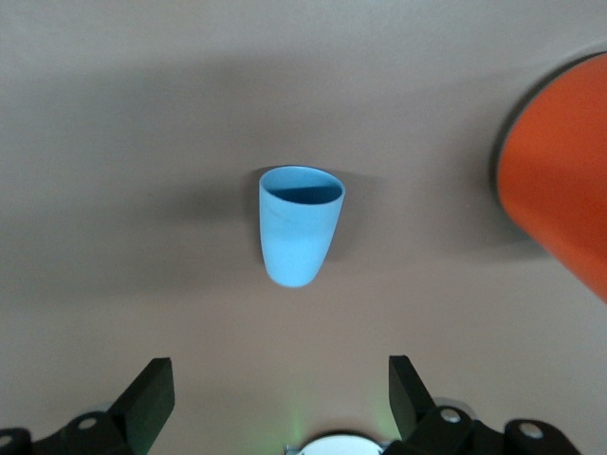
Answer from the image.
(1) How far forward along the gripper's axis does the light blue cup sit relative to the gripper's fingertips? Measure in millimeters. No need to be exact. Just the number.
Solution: 158
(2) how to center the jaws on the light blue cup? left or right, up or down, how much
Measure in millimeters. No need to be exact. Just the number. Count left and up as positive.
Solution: (0, 55)
